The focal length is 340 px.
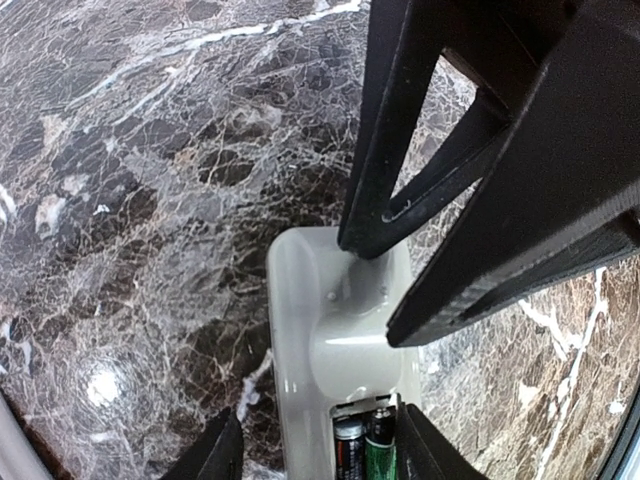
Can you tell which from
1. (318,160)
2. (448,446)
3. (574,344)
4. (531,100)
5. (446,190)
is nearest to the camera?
(531,100)

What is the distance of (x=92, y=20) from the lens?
116 millimetres

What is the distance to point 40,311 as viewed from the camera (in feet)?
0.309

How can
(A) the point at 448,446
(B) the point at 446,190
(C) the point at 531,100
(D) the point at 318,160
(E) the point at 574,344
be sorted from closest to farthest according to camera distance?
1. (C) the point at 531,100
2. (A) the point at 448,446
3. (B) the point at 446,190
4. (D) the point at 318,160
5. (E) the point at 574,344

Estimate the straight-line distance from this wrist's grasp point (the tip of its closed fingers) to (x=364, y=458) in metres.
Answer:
0.020

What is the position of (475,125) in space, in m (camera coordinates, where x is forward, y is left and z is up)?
(0.090, -0.048, 0.034)

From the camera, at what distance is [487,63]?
0.067 m

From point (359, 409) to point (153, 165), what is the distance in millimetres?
107

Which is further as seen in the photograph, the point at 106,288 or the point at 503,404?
the point at 503,404

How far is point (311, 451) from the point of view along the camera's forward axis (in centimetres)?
9.1

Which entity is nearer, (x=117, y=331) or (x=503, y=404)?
(x=117, y=331)

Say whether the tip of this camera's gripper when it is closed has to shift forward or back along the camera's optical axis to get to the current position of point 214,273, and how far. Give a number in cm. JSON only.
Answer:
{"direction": "forward", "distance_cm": 2.0}

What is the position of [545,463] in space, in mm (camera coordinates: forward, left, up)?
(133, -132, -125)

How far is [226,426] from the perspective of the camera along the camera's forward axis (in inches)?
3.14

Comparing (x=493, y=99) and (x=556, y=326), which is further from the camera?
(x=556, y=326)

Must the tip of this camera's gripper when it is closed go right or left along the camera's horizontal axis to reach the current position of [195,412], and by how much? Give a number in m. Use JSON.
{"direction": "left", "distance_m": 0.042}

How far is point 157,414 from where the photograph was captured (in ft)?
0.325

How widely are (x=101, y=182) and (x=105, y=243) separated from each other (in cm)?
2.3

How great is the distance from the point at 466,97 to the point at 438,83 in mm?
18

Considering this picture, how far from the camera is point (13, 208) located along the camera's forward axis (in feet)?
0.316

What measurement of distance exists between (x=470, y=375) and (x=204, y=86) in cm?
16.3

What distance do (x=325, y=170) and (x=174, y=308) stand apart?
74mm

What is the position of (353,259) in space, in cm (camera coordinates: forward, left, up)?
(10.3, -1.3, -0.5)

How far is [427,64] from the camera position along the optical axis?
0.064 metres

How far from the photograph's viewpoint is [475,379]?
0.130 m

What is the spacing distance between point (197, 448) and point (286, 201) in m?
0.086

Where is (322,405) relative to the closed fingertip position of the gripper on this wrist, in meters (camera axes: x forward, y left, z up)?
(0.000, -0.001, 0.006)
